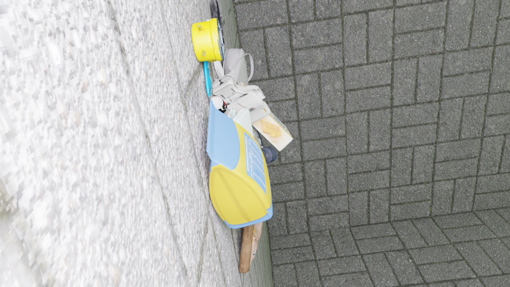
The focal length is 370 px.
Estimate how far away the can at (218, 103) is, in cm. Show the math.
Edges: (213, 96), (225, 111)
Actual size ≈ 4.5 cm
Size in pixels = √((225 − 213)² + (111 − 96)²) = 19 px
Distance = focal length × actual size ÷ size in pixels = 370 × 4.5 ÷ 19 = 87.6 cm
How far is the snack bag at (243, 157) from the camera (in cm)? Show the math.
Edges: (212, 101), (229, 227)
Actual size ≈ 24.3 cm
Size in pixels = √((229 − 212)² + (227 − 101)²) = 127 px
Distance = focal length × actual size ÷ size in pixels = 370 × 24.3 ÷ 127 = 70.8 cm
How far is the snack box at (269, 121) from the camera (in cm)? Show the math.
Edges: (238, 84), (285, 147)
Actual size ≈ 22.8 cm
Size in pixels = √((285 − 238)² + (147 − 84)²) = 79 px
Distance = focal length × actual size ÷ size in pixels = 370 × 22.8 ÷ 79 = 106.8 cm
